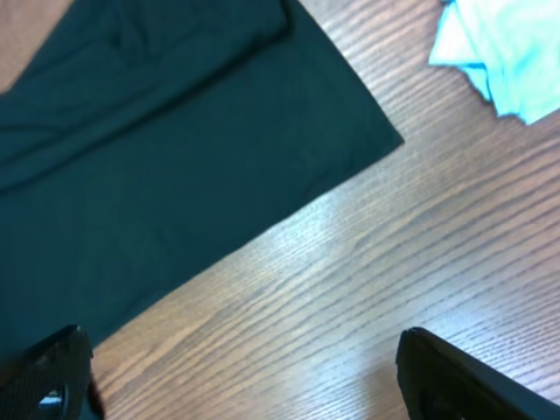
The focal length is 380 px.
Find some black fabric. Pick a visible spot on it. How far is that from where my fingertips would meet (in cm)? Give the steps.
Where the fingertips would meet: at (241, 347), depth: about 9.5 cm
Black fabric: at (188, 114), depth: about 34.1 cm
Ahead = object depth - fingertip depth = 34.1 - 9.5 = 24.6 cm
Right of the fingertips: about -4.9 cm
Down from the fingertips: about -11.9 cm
Distance = sqrt(ahead^2 + right^2 + down^2) = sqrt(24.6^2 + (-4.9)^2 + (-11.9)^2) = 27.8 cm
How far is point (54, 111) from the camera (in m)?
0.379
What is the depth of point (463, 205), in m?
0.287
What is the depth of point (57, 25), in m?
0.366
